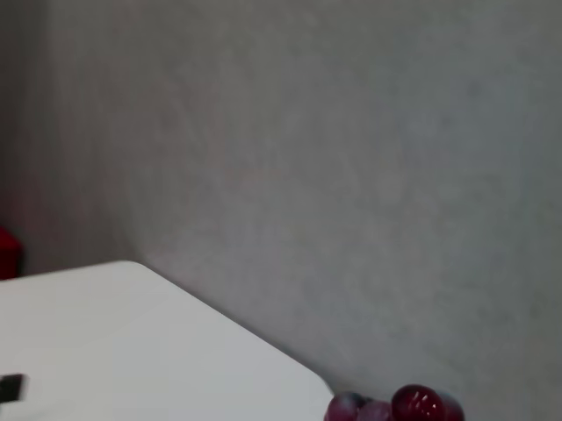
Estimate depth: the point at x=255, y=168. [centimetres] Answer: 72.9 centimetres
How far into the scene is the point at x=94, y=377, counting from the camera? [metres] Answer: 0.576 metres
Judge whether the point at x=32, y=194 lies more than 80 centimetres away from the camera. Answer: yes
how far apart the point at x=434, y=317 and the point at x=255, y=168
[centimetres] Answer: 30.5 centimetres
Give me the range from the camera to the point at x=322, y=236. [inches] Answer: 26.3 inches
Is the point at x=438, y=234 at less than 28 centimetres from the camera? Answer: no
